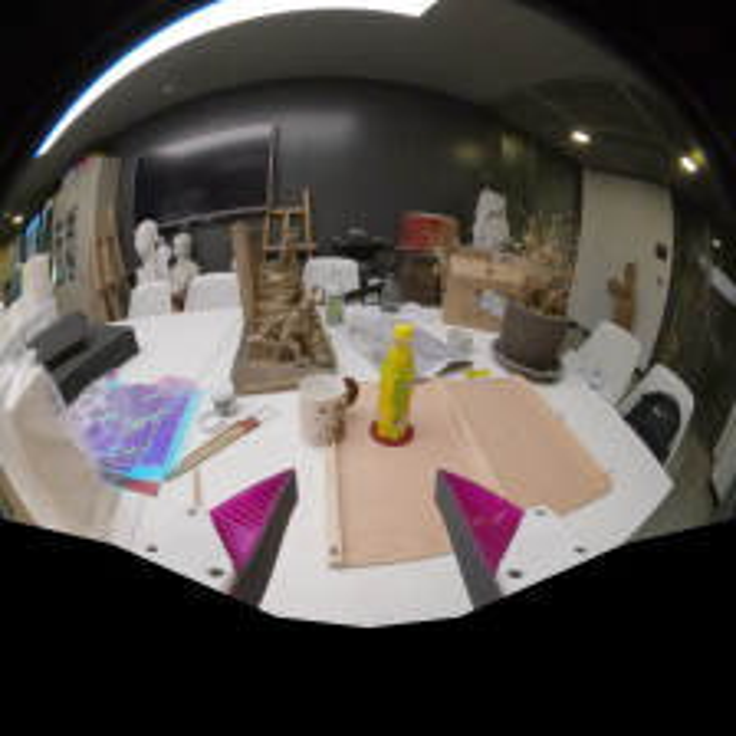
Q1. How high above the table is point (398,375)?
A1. 15.4 centimeters

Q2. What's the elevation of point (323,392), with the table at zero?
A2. 7.6 centimeters

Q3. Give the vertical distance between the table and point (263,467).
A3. 0.0 centimeters

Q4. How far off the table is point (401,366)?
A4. 17.0 centimeters

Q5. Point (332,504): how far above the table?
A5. 2.0 centimeters

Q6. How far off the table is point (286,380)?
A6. 3.3 centimeters

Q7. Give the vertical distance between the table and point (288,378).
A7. 3.6 centimeters

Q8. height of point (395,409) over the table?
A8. 8.3 centimeters

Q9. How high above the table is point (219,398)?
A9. 5.2 centimeters

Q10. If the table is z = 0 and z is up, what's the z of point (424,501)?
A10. 0.0 centimeters

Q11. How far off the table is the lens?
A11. 40.2 centimeters

